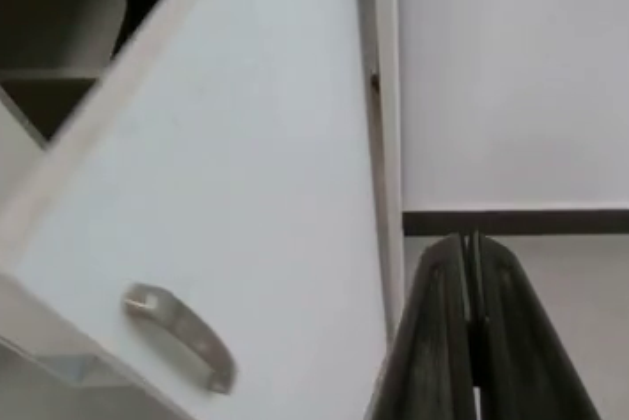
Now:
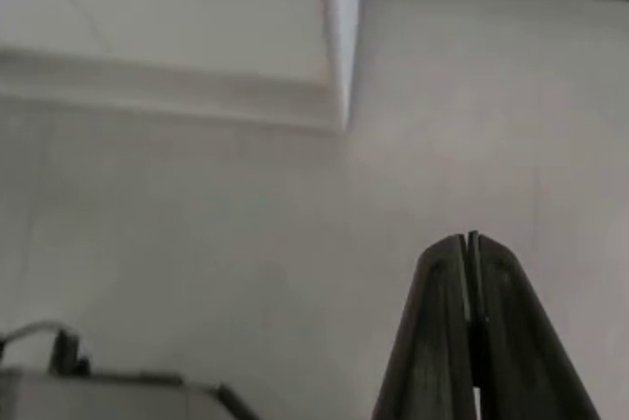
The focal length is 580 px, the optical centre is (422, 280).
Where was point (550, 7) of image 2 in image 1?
[565, 250]
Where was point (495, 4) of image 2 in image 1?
[518, 254]
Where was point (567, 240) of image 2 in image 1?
out of view
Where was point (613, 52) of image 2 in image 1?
[628, 278]
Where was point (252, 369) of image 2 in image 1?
out of view
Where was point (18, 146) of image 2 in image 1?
out of view
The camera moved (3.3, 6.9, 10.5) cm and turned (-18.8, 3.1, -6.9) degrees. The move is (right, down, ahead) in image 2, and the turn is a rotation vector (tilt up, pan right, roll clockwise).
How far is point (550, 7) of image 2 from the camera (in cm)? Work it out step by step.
In image 1: (565, 250)
Lens distortion: small
Corrected for the turn = (565, 250) rotated by (18.8, -3.1, 6.9) degrees = (555, 68)
Parallax in y = 68 - 7 = 61 px
Pixels from centre = 68 - 280 = -212 px
Depth = (focal length · move down - pixels from centre · move ahead) / parallax = (580 · 6.9 - (-212) · 10.5) / 61 = (4002 - (-2226)) / 61 = 6228 / 61 = 102.1 cm
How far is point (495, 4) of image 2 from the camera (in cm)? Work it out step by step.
In image 1: (518, 254)
Lens distortion: small
Corrected for the turn = (518, 254) rotated by (18.8, -3.1, 6.9) degrees = (506, 66)
Parallax in y = 66 - 4 = 62 px
Pixels from centre = 66 - 280 = -214 px
Depth = (focal length · move down - pixels from centre · move ahead) / parallax = (580 · 6.9 - (-214) · 10.5) / 62 = (4002 - (-2247)) / 62 = 6249 / 62 = 100.8 cm
